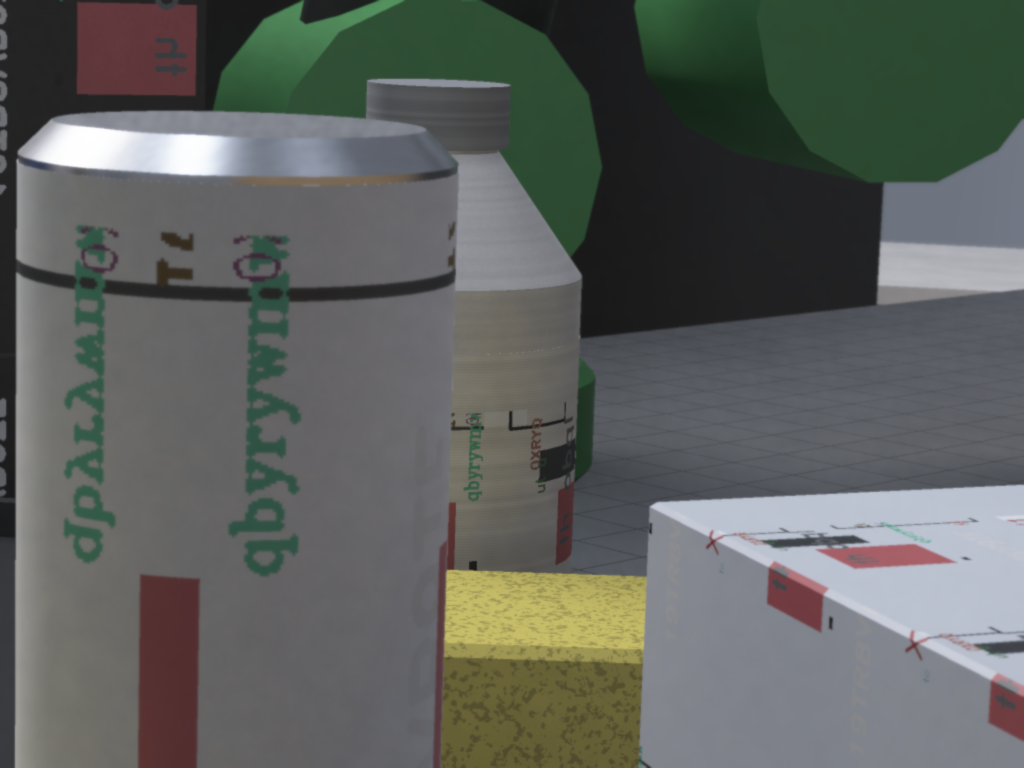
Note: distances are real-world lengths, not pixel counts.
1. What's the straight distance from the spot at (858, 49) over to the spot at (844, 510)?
Approximately 38.9 cm
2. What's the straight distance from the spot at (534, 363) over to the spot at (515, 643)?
Approximately 9.3 cm
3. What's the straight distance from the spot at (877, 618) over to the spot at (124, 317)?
Approximately 10.0 cm
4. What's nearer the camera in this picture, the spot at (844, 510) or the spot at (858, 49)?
The spot at (844, 510)
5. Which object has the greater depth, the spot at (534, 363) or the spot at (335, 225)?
The spot at (534, 363)
